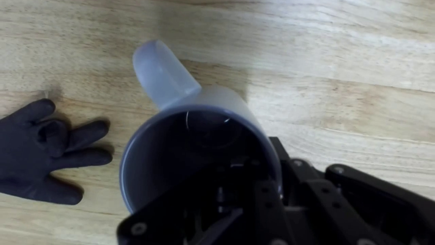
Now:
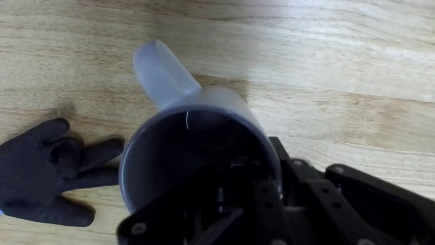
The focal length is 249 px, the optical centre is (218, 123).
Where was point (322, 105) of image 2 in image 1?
[301, 91]
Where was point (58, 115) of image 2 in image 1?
[46, 96]
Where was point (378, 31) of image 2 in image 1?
[357, 17]
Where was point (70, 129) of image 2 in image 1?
[57, 110]
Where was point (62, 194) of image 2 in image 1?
[51, 173]
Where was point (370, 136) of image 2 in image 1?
[349, 123]
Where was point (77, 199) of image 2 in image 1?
[66, 178]
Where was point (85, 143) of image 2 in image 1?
[72, 125]
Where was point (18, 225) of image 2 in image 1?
[12, 202]
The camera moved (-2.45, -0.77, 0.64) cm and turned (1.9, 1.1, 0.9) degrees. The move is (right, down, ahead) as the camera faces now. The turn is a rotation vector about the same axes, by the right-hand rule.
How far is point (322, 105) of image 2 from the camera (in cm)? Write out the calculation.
In image 1: (301, 91)
Lens distortion: small
Corrected for the turn = (301, 91) rotated by (-1.9, -1.1, -0.9) degrees = (295, 98)
Disparity in x = 295 - 322 = -27 px
Pixels from centre = 295 - 218 = 77 px
Depth = (focal length × move right - pixels from centre × move ahead) / disparity = (249 × (-2.45) - 77 × 0.64) / (-27) = (-610.05 - 49.28) / (-27) = -659.33 / (-27) = 24.4 cm
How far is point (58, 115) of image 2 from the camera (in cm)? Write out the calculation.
In image 1: (46, 96)
Lens distortion: small
Corrected for the turn = (46, 96) rotated by (-1.9, -1.1, -0.9) degrees = (39, 107)
Disparity in x = 39 - 58 = -19 px
Pixels from centre = 39 - 218 = -179 px
Depth = (focal length × move right - pixels from centre × move ahead) / disparity = (249 × (-2.45) - (-179) × 0.64) / (-19) = (-610.05 - (-114.56)) / (-19) = -495.49 / (-19) = 26.1 cm
